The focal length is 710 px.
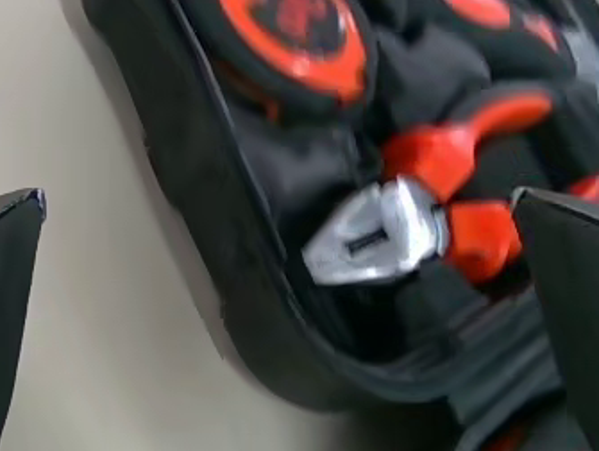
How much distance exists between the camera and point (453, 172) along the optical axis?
0.191m

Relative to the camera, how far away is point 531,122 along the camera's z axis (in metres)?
0.246

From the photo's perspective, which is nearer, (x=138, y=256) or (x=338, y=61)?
(x=138, y=256)

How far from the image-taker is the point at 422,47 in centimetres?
21.7

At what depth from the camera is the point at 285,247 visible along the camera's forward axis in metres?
0.143

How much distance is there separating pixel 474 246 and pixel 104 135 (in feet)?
0.316

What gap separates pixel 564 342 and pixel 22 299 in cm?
7.1

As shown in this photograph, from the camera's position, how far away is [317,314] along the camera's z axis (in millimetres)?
143

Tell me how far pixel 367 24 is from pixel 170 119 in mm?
73

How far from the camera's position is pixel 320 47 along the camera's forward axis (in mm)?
175

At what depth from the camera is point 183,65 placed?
0.142 meters

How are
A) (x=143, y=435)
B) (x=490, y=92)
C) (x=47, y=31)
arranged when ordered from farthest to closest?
(x=490, y=92) → (x=47, y=31) → (x=143, y=435)

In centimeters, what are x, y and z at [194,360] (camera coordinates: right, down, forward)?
(-2.2, 2.8, 14.4)

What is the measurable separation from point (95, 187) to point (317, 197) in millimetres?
49

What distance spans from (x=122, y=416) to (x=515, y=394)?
0.087m

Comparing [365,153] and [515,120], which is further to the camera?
[515,120]

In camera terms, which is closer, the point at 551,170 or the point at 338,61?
the point at 338,61

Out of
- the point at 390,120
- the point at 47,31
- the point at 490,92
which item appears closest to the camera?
the point at 47,31

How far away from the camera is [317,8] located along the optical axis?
0.182m

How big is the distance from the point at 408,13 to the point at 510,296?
9.4 centimetres

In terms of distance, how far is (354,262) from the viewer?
0.515ft

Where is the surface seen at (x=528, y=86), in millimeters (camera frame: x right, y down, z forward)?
(76, -47, 242)

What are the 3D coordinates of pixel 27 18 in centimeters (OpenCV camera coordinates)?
(-6.3, -4.8, 15.6)
